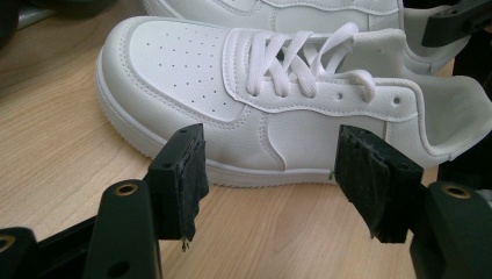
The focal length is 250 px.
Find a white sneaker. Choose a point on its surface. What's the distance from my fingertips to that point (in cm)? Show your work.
Where the fingertips would meet: at (268, 153), depth: about 11.2 cm
White sneaker: at (187, 72), depth: about 14.5 cm
Forward = object depth - fingertip depth = 14.5 - 11.2 = 3.3 cm
Right of the fingertips: about -4.4 cm
Down from the fingertips: about -4.5 cm
Straight-line distance = sqrt(forward^2 + right^2 + down^2) = sqrt(3.3^2 + (-4.4)^2 + (-4.5)^2) = 7.1 cm
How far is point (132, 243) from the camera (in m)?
0.05
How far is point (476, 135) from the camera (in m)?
0.17
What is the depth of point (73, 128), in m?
0.16
